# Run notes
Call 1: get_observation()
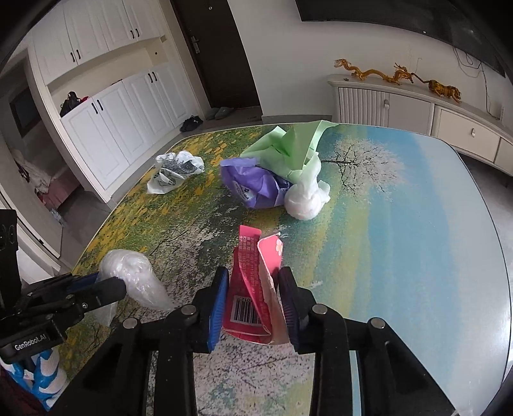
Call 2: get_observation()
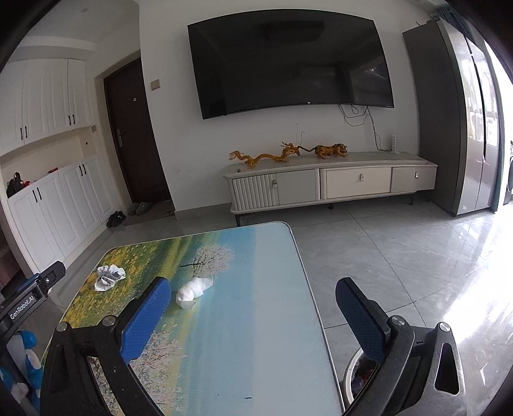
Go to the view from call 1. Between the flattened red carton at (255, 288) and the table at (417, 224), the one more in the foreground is the flattened red carton.
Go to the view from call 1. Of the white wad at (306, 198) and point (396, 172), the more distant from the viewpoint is point (396, 172).
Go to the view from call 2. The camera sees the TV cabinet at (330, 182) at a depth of 126.9 cm.
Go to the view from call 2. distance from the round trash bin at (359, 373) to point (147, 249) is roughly 70.7 cm
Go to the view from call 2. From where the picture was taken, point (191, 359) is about 21.6 cm away.
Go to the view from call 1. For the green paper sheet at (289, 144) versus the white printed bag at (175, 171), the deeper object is the white printed bag.
